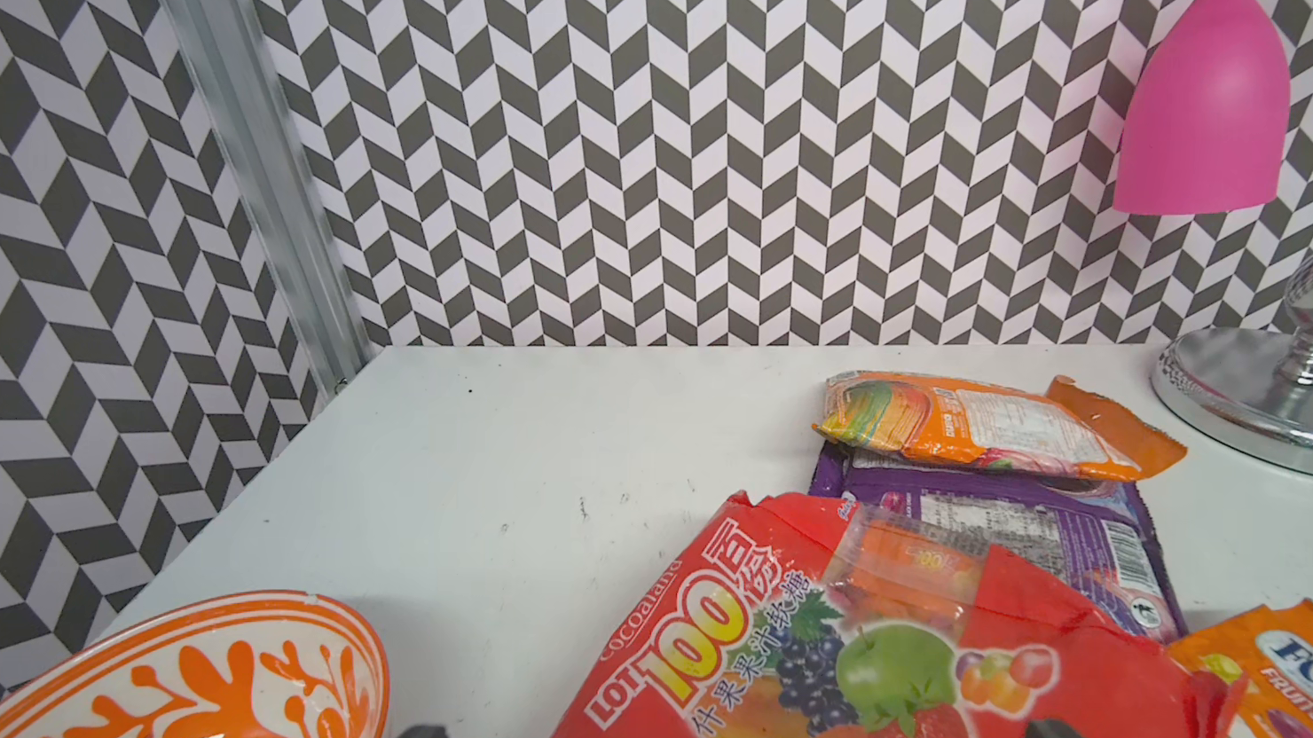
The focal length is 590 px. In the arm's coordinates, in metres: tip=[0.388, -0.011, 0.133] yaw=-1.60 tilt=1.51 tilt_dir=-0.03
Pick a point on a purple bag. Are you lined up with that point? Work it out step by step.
Purple bag: pixel (1049, 538)
Where the gripper would land if lowered straight down: below the image
Offset right in the image ~ 0.150 m
Offset up in the image ~ 0.138 m
Image right, in the arm's axes = (cos(yaw), sin(yaw)) = (cos(-1.60), sin(-1.60)) = (-0.029, -1.000)
Image up, in the arm's axes = (-sin(yaw), cos(yaw)) = (1.000, -0.029)
Move = offset right * image right + offset up * image up = 0.150 * (-0.029, -1.000) + 0.138 * (1.000, -0.029) = (0.134, -0.154) m
New position = tip + move = (0.388, -0.011) + (0.134, -0.154) = (0.522, -0.165) m
Length of the move = sqrt(0.134**2 + (-0.154)**2) = 0.204 m
Lined up (within 0.02 m)? 0.204 >= 0.02, so no
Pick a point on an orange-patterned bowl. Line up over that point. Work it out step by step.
Orange-patterned bowl: pixel (127, 730)
Where the gripper would land if lowered straight down: below the image
Offset right in the image ~ -0.190 m
Offset up in the image ~ 0.060 m
Image right, in the arm's axes = (cos(yaw), sin(yaw)) = (cos(-1.60), sin(-1.60)) = (-0.029, -1.000)
Image up, in the arm's axes = (-sin(yaw), cos(yaw)) = (1.000, -0.029)
Move = offset right * image right + offset up * image up = -0.190 * (-0.029, -1.000) + 0.060 * (1.000, -0.029) = (0.066, 0.188) m
New position = tip + move = (0.388, -0.011) + (0.066, 0.188) = (0.454, 0.177) m
Length of the move = sqrt(0.066**2 + 0.188**2) = 0.199 m
Already lined up (within 0.02 m)? 0.199 >= 0.02, so no
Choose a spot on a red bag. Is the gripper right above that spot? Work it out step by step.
Red bag: pixel (818, 686)
Where the gripper would land if lowered straight down: below the image
Offset right in the image ~ 0.034 m
Offset up in the image ~ 0.058 m
Image right, in the arm's axes = (cos(yaw), sin(yaw)) = (cos(-1.60), sin(-1.60)) = (-0.029, -1.000)
Image up, in the arm's axes = (-sin(yaw), cos(yaw)) = (1.000, -0.029)
Move = offset right * image right + offset up * image up = 0.034 * (-0.029, -1.000) + 0.058 * (1.000, -0.029) = (0.057, -0.036) m
New position = tip + move = (0.388, -0.011) + (0.057, -0.036) = (0.445, -0.047) m
Length of the move = sqrt(0.057**2 + (-0.036)**2) = 0.067 m
Lined up (within 0.02 m)? 0.067 >= 0.02, so no
